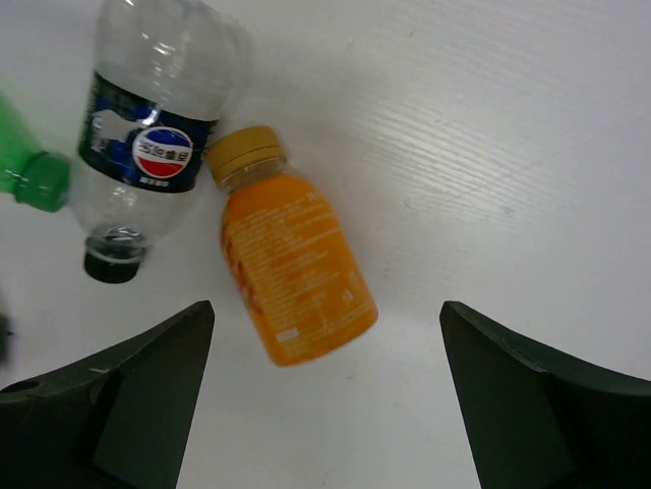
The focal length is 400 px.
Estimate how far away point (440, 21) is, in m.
0.21
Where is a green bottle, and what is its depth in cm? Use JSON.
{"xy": [35, 175], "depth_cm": 21.6}
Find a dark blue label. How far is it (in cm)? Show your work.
Position in the image: (148, 148)
Opposite edges: (124, 181), (154, 103)
Size in the image = sqrt((154 - 124)^2 + (181 - 103)^2) = 84 px
Real size ≈ 4.0 cm
Distance from the camera = focal length * real size / size in the image = 400 * 4.0 / 84 = 19.0 cm
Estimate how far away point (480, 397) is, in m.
0.11
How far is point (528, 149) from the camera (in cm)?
23.0
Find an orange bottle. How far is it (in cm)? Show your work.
Position in the image: (288, 254)
Opposite edges: (234, 132), (331, 350)
Size in the image = sqrt((331 - 234)^2 + (350 - 132)^2) = 239 px
Real size ≈ 11.7 cm
Distance from the camera = focal length * real size / size in the image = 400 * 11.7 / 239 = 19.6 cm
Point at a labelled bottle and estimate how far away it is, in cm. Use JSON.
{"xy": [170, 56], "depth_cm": 16.8}
